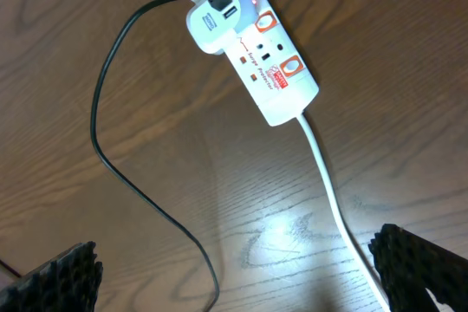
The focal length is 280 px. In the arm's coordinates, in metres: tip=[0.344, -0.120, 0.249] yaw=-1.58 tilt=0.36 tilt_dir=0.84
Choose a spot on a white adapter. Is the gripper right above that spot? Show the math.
White adapter: at (236, 27)
Where the gripper would land: (283, 143)
Gap right in the picture ≈ -0.046 m
Gap up in the picture ≈ 0.122 m
Picture right, in the arm's axes = (cos(yaw), sin(yaw)) = (cos(-1.58), sin(-1.58)) = (-0.009, -1.000)
Picture up, in the arm's axes = (-sin(yaw), cos(yaw)) = (1.000, -0.009)
Move = gap right × picture right + gap up × picture up = -0.046 × (-0.009, -1.000) + 0.122 × (1.000, -0.009) = (0.122, 0.045) m
New position = tip + move = (0.344, -0.120) + (0.122, 0.045) = (0.466, -0.075) m
Length of the move = √(0.122² + 0.045²) = 0.130 m
Lined up (within 0.02 m)? 0.130 ≥ 0.02, so no
